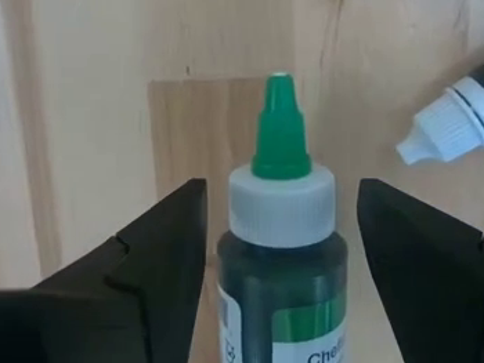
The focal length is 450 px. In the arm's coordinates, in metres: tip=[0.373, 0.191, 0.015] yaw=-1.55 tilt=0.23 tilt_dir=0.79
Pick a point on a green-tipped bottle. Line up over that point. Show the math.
Green-tipped bottle: at (281, 247)
Going straight down, the gripper lands at: (283, 194)
Offset right in the picture ≈ 0.000 m
Offset up in the picture ≈ -0.012 m
Picture right, in the arm's axes = (cos(yaw), sin(yaw)) = (cos(-1.55), sin(-1.55)) = (0.021, -1.000)
Picture up, in the arm's axes = (-sin(yaw), cos(yaw)) = (1.000, 0.021)
Move = offset right · picture right + offset up · picture up = 0.000 · (0.021, -1.000) + (-0.012) · (1.000, 0.021) = (-0.012, 0.000) m
New position = tip + move = (0.373, 0.191) + (-0.012, 0.000) = (0.361, 0.191) m
Distance to move = √((-0.012)² + 0.000²) = 0.012 m
Lined up to begin with (within 0.02 m)? 0.012 < 0.02, so yes
